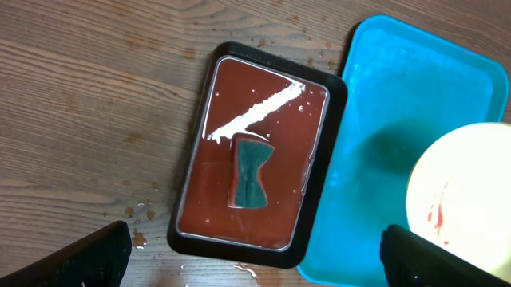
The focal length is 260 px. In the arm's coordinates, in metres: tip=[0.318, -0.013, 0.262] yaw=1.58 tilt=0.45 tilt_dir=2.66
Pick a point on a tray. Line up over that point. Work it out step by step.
Tray: pixel (428, 88)
Spot straight below the gripper: (212, 156)
Error right in the image ~ 0.347 m
Error up in the image ~ 0.107 m
Image right, in the arm's axes = (cos(yaw), sin(yaw)) = (cos(1.58), sin(1.58)) = (-0.009, 1.000)
Image up, in the arm's axes = (-sin(yaw), cos(yaw)) = (-1.000, -0.009)
Move = error right * image right + error up * image up = 0.347 * (-0.009, 1.000) + 0.107 * (-1.000, -0.009) = (-0.110, 0.346) m
New position = tip + move = (0.318, -0.013) + (-0.110, 0.346) = (0.208, 0.333) m
Length of the move = sqrt((-0.110)**2 + 0.346**2) = 0.363 m
Lined up before the move (within 0.02 m)? 0.363 >= 0.02, so no
